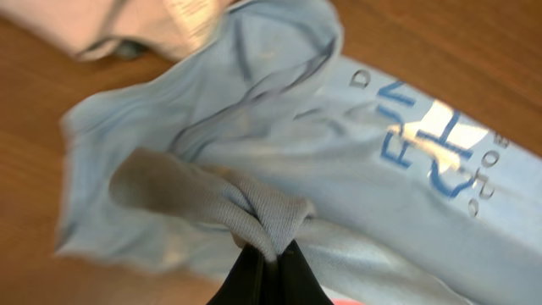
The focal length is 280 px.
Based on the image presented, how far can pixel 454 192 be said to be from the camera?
23.1 cm

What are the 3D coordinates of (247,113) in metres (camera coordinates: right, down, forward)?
(-0.018, -0.030, 0.204)

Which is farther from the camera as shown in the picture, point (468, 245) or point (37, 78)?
point (468, 245)

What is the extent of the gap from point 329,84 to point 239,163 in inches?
3.70

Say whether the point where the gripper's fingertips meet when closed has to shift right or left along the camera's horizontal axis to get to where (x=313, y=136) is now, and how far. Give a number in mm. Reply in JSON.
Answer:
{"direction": "right", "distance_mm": 33}

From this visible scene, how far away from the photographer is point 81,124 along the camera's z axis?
0.612 ft

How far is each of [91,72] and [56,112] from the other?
0.120 feet

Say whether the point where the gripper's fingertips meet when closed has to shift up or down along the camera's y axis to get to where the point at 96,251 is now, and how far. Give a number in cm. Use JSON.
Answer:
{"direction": "down", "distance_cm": 3.6}

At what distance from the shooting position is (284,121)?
210 millimetres

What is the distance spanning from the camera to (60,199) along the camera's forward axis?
0.626 ft

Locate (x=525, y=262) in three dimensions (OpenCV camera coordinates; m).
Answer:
(0.226, 0.097, 0.244)

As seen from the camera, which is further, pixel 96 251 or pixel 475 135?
pixel 475 135

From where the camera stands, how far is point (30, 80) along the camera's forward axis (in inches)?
7.38

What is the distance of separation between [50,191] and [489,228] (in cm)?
34.9

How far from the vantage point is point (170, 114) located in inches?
7.78

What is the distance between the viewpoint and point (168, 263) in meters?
0.200

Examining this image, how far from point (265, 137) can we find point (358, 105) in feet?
0.263

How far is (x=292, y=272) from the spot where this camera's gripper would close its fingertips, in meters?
0.028

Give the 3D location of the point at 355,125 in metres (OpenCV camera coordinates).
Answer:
(0.066, -0.022, 0.219)

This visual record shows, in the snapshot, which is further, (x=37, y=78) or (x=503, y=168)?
(x=503, y=168)

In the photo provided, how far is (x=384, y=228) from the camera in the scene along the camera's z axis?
0.222m

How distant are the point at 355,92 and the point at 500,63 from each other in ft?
0.487

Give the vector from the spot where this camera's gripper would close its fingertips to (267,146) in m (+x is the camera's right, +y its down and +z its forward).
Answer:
(-0.003, -0.038, 0.113)

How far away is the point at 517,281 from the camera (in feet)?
0.797

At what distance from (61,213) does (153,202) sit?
2.64 inches
